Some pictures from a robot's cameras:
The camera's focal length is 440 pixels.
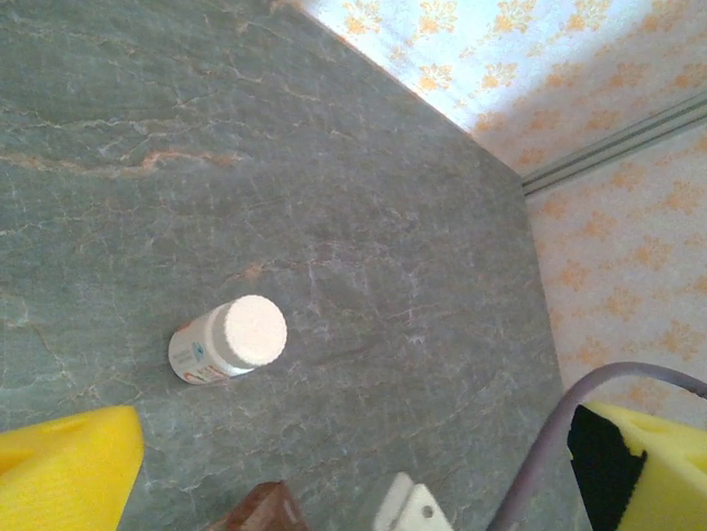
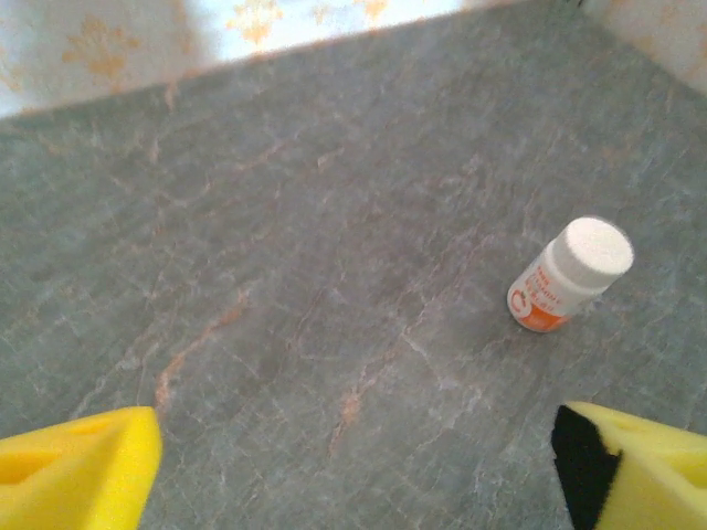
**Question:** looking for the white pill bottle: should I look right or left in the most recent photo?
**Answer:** right

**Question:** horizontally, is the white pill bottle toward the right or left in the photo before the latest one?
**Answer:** left

